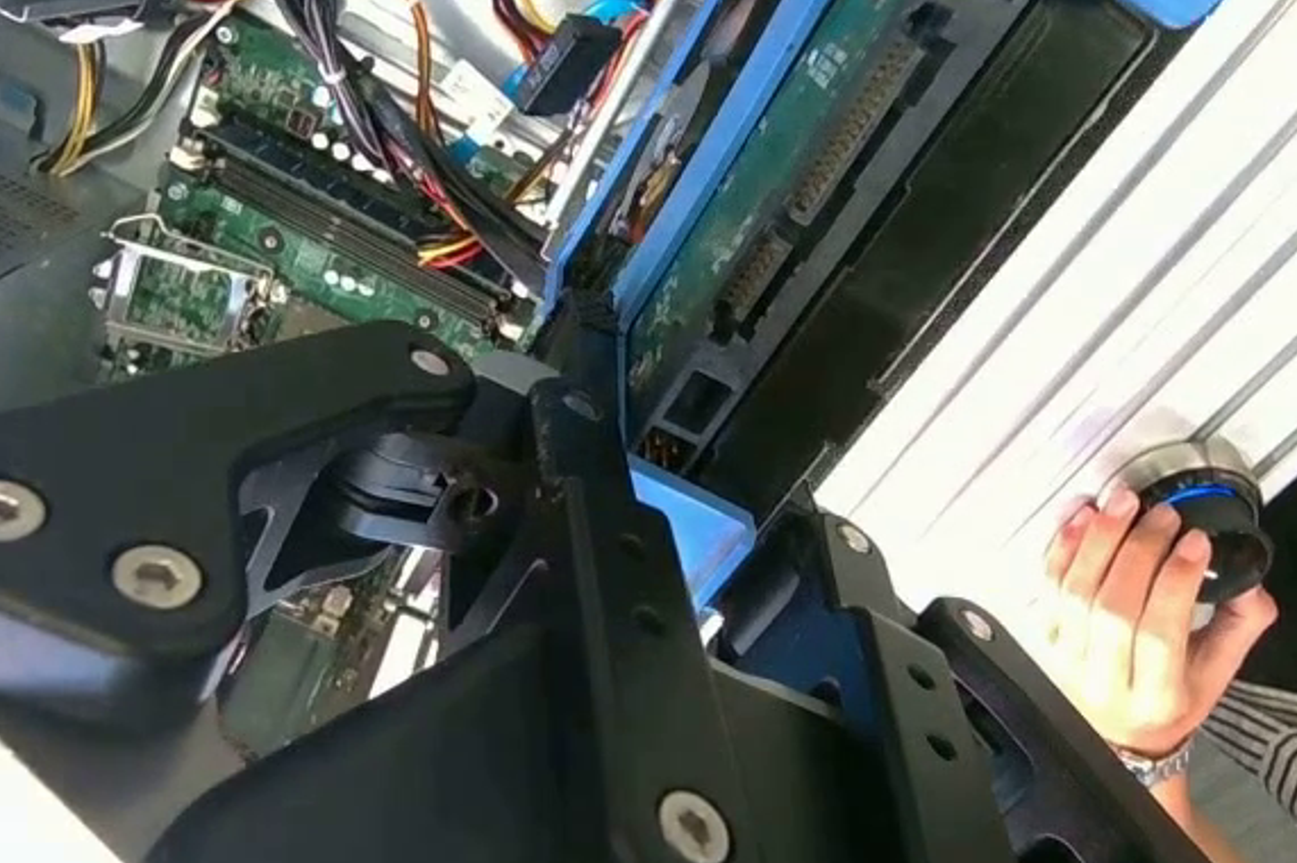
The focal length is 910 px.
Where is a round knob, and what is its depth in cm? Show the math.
Location: (1211, 512)
Endpoints: (1163, 444), (1257, 583)
Span in the image = √((1257 - 1163)² + (583 - 444)²) = 168 px
True span ≈ 7.5 cm
Distance = focal length · true span / span in the image = 910 · 7.5 / 168 = 40.6 cm
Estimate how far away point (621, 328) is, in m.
0.153
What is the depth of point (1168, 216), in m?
0.385
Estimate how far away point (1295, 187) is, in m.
0.376
